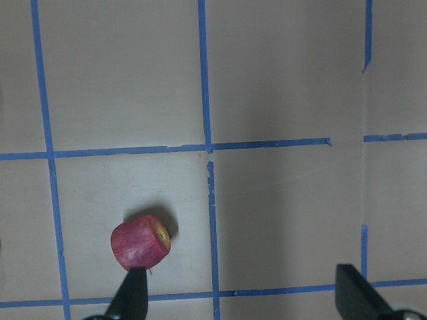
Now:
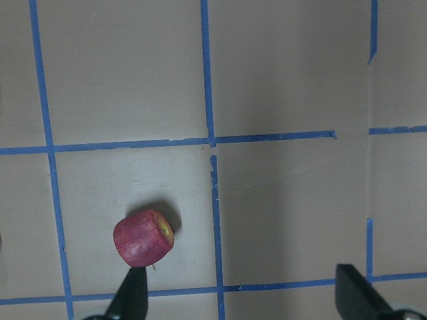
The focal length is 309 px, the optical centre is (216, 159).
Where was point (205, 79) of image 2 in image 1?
[203, 86]
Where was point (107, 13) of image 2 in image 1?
[107, 22]
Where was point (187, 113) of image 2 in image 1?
[184, 119]
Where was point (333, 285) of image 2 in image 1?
[328, 291]
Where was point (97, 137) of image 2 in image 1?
[96, 142]
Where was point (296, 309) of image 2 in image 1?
[292, 314]
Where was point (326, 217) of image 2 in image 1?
[321, 223]
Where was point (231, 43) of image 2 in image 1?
[228, 51]
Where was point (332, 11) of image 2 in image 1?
[327, 21]
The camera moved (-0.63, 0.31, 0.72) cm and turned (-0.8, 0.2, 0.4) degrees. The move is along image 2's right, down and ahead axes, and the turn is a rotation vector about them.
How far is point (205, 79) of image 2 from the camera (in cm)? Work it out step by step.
Same point in image 1: (203, 86)
Lens distortion: small
Corrected for the turn = (203, 86) rotated by (0.8, -0.2, -0.4) degrees = (201, 82)
Disparity in x = 201 − 205 = -4 px, too small to triangulate
Depth ≈ 43.7 cm
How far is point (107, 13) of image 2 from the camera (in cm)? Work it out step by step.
Same point in image 1: (107, 22)
Lens distortion: small
Corrected for the turn = (107, 22) rotated by (0.8, -0.2, -0.4) degrees = (104, 17)
Disparity in y = 17 − 13 = 4 px, too small to triangulate
Depth ≈ 42.1 cm
